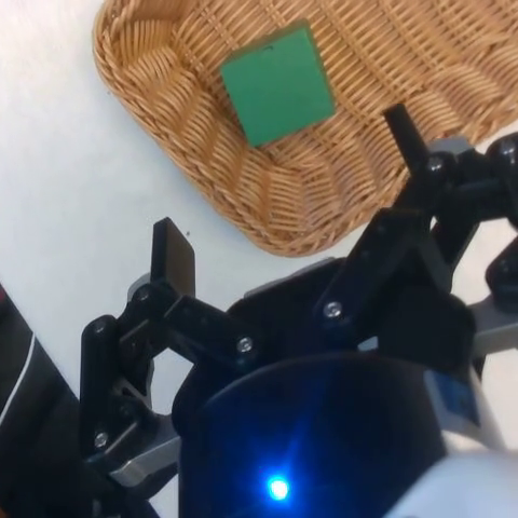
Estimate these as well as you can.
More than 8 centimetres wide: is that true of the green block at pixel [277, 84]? Nope.
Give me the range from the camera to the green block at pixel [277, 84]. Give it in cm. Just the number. 36.0
